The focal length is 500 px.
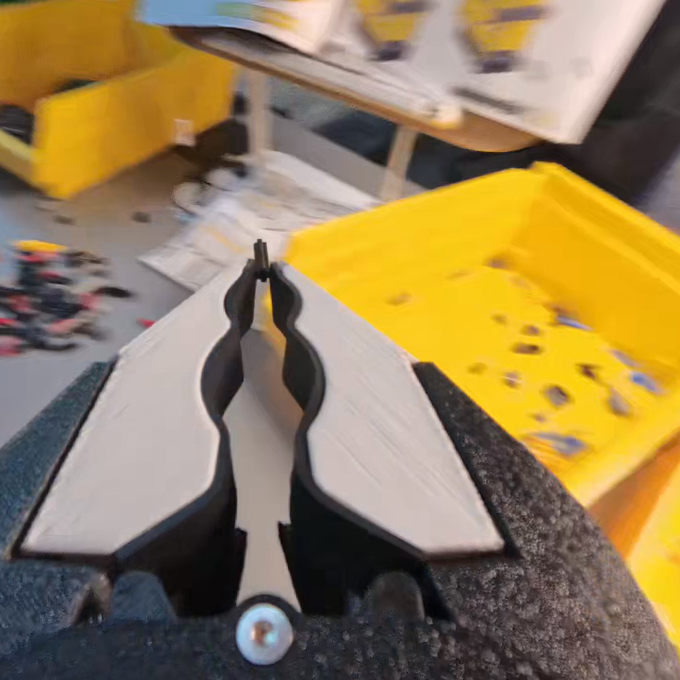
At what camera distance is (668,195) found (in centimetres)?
46.2

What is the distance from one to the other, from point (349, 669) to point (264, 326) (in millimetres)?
339

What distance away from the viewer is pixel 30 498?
2.56 inches

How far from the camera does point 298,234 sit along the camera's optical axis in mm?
318

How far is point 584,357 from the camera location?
1.495 ft

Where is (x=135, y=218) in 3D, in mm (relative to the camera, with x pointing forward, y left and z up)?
(445, 200, 117)

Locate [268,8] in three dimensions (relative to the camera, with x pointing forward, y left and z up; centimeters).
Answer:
(32.5, 5.2, 22.8)

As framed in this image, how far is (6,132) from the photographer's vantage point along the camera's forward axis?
1.441 ft

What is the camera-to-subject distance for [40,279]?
365mm

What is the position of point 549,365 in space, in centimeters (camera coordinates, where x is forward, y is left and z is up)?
(44.0, -16.6, -1.9)

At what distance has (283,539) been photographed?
29.1 cm

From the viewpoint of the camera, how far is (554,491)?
7.8 cm

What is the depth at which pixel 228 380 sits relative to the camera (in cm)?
9.9
